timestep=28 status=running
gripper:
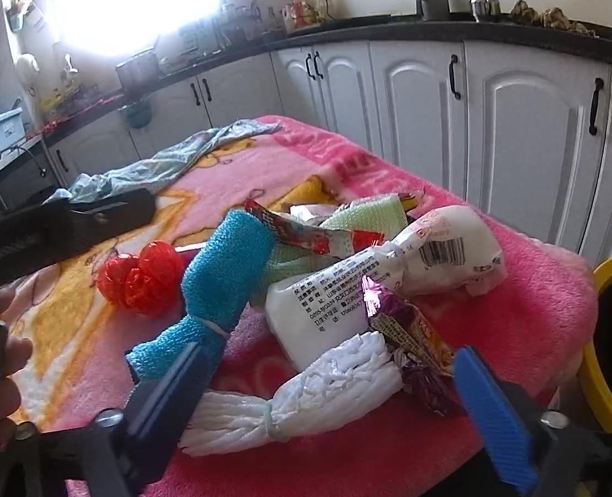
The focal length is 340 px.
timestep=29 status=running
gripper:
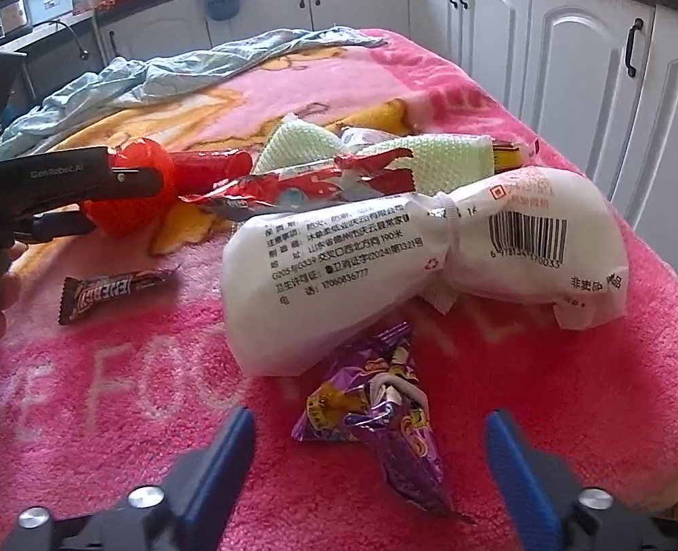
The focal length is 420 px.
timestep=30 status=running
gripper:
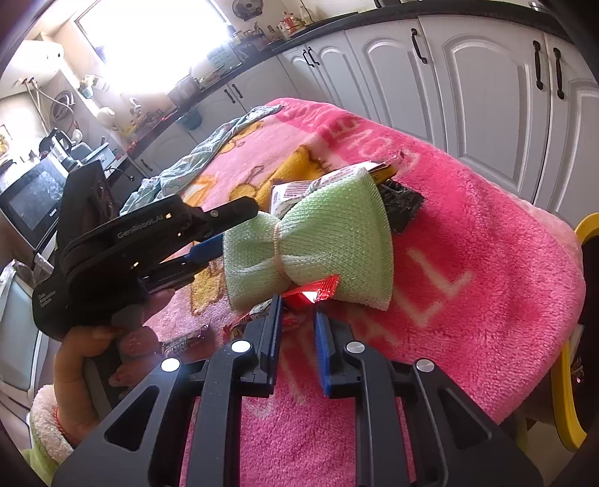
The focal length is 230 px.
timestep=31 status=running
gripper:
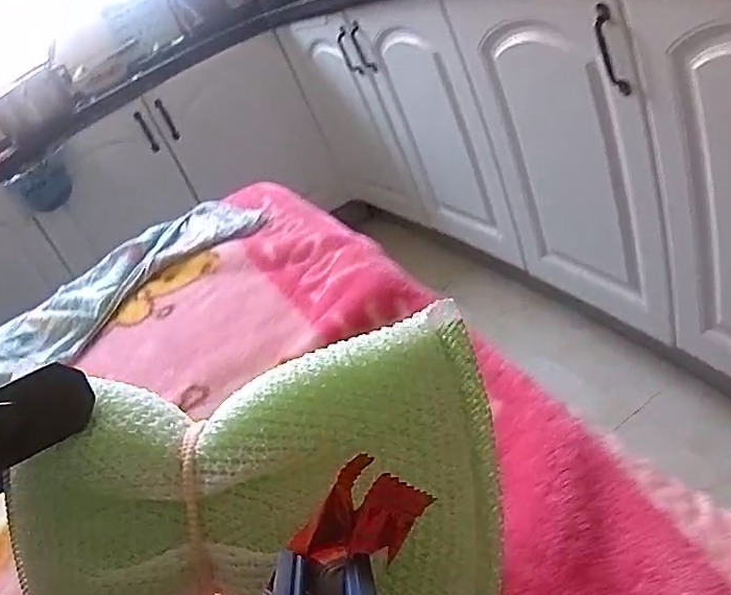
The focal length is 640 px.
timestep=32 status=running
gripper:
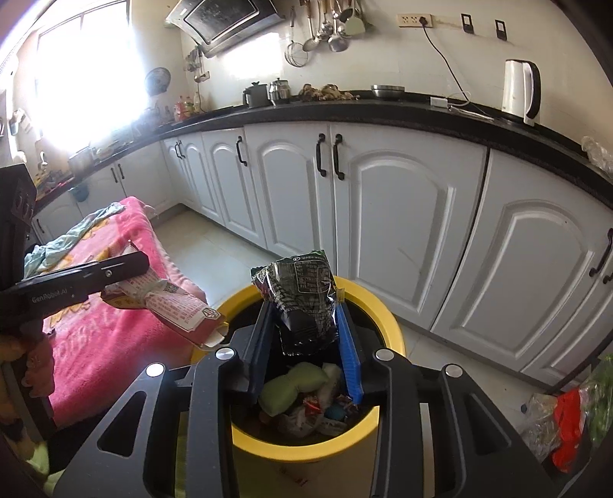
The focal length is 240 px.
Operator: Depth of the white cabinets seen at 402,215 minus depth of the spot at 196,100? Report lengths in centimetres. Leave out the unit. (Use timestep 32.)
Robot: -111.7
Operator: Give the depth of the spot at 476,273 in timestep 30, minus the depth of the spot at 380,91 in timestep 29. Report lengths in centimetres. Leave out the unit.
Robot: -28.6
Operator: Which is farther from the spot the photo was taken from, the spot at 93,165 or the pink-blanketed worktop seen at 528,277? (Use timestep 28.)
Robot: spot at 93,165
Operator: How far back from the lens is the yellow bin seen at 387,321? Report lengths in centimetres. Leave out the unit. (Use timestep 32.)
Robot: 28.2
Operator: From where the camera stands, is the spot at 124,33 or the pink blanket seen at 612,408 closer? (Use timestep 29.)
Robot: pink blanket seen at 612,408
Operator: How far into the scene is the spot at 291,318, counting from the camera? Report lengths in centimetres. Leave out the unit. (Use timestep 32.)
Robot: 11.9
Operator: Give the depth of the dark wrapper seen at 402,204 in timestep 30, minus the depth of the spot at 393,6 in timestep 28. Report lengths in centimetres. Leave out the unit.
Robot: -122.1
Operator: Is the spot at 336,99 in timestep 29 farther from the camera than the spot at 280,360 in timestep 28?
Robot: Yep.
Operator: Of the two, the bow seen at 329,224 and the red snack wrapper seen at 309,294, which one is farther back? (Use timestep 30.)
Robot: bow
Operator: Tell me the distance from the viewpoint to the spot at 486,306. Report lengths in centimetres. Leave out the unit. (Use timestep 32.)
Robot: 47.9
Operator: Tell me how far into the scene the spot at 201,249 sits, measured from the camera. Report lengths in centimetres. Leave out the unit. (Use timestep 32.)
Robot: 138.3
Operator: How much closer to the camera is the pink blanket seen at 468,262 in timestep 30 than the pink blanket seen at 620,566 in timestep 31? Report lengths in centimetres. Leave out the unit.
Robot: 10.6
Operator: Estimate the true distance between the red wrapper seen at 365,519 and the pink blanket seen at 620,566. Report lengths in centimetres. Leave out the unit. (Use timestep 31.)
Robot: 15.9
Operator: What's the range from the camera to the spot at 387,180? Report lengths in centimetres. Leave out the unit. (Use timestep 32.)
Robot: 52.6
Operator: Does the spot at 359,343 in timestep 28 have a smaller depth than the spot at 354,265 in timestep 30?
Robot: Nope.
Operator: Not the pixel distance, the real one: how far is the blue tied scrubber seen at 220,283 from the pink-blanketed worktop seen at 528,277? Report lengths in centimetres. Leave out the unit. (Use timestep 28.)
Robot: 23.7
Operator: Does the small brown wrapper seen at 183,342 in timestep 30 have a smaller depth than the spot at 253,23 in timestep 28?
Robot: Yep.
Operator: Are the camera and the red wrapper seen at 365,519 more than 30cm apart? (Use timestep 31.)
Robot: Nope.
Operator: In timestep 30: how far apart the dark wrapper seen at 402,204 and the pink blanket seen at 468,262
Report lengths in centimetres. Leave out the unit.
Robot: 6.8
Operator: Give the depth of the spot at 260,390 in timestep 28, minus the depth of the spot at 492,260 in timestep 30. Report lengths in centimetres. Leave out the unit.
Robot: 10.5
